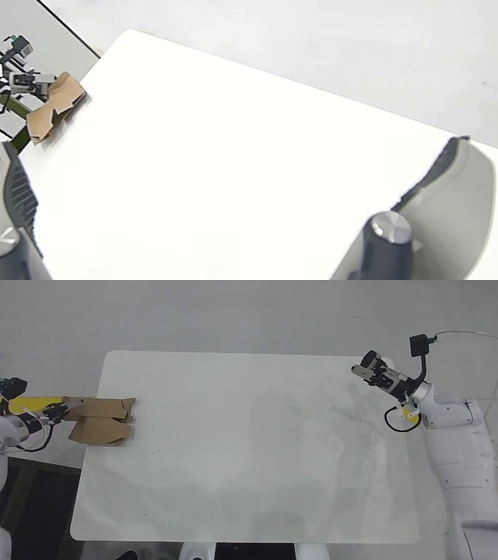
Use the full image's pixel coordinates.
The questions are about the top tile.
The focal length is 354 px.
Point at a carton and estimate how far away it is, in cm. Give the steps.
Pixel: (56, 103)
Edges: (28, 132), (76, 80)
Size in pixels = sqrt((76 - 28)^2 + (132 - 80)^2) = 71 px
Real size ≈ 15.6 cm
Depth = focal length * real size / size in pixels = 354 * 15.6 / 71 = 77.8 cm
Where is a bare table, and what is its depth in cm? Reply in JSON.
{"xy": [224, 103], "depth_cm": 45.9}
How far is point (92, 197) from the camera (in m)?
0.51
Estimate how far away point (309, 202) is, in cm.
30.2
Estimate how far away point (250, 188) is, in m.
0.35
